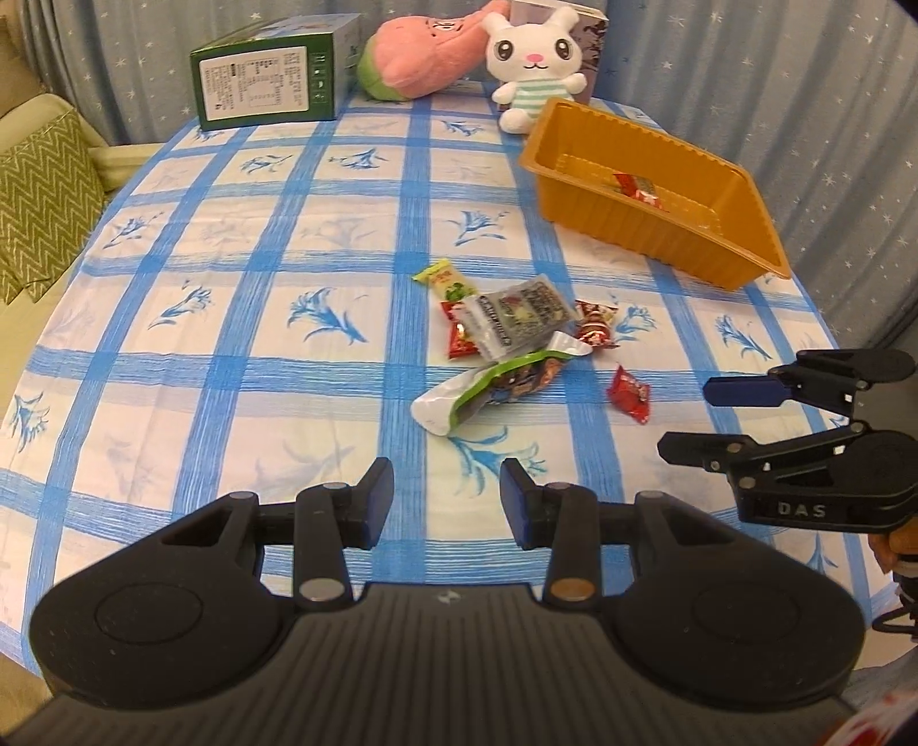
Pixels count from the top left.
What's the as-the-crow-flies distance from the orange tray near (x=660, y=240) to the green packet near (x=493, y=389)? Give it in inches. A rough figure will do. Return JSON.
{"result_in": 9}

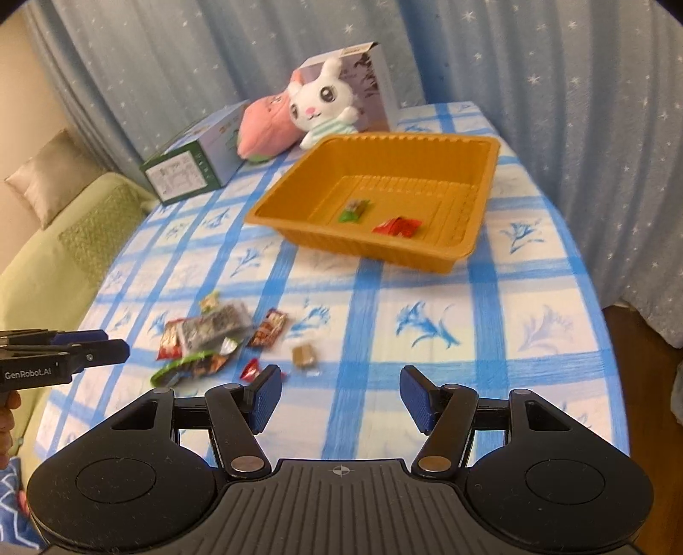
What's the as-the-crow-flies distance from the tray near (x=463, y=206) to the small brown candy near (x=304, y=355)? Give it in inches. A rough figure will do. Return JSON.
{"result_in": 10}

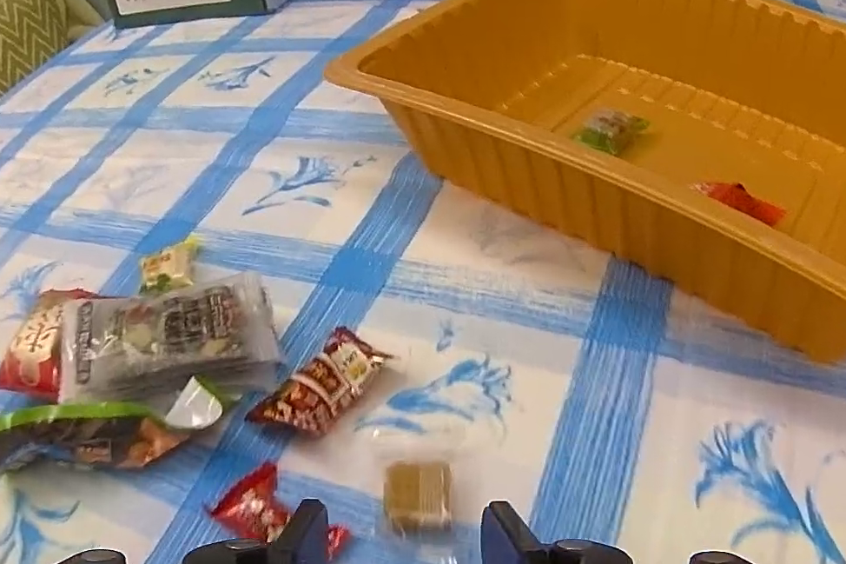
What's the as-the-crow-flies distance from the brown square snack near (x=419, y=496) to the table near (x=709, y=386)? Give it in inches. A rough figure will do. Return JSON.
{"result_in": 4}

